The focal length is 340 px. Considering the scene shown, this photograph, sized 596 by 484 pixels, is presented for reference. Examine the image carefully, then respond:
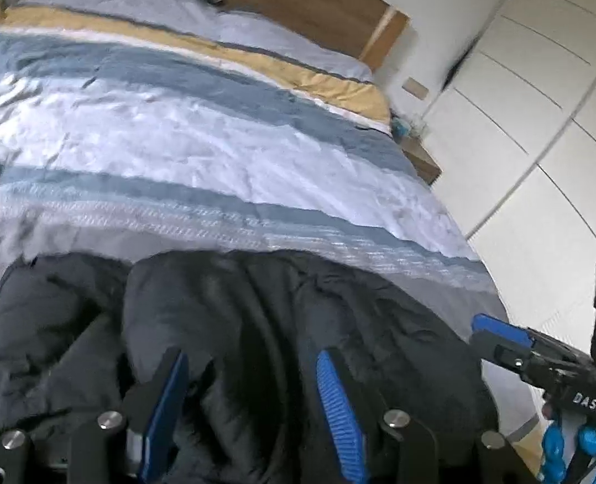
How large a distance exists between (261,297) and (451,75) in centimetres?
208.9

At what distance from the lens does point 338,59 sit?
131.7cm

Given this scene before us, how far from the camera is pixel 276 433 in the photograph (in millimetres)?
179

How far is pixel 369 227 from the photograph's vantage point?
0.66m

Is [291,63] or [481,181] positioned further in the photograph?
[481,181]

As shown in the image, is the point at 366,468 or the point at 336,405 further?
the point at 336,405

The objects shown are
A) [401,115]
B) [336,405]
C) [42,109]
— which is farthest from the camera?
[401,115]

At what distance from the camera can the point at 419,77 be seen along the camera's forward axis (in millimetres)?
1750

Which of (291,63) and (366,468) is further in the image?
(291,63)

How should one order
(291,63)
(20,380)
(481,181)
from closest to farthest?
(20,380), (291,63), (481,181)

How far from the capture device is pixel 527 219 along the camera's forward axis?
4.280 ft

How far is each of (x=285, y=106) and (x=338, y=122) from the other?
0.23 metres

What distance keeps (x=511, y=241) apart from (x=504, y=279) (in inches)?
6.91

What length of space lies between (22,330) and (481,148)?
1901 mm

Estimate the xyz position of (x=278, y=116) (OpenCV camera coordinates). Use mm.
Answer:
(-43, -329, 851)

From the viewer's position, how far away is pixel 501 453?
0.191 ft

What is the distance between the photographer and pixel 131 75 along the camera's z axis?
662mm

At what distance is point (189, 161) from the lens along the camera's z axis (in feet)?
1.77

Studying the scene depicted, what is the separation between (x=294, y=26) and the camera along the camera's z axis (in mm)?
1365

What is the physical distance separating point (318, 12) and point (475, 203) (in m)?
1.20

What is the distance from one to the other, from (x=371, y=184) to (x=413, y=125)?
4.455 ft

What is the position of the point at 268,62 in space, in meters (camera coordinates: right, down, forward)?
(-0.089, -0.653, 1.113)

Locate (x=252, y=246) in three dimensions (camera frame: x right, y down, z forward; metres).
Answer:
(-0.063, 0.006, 0.472)
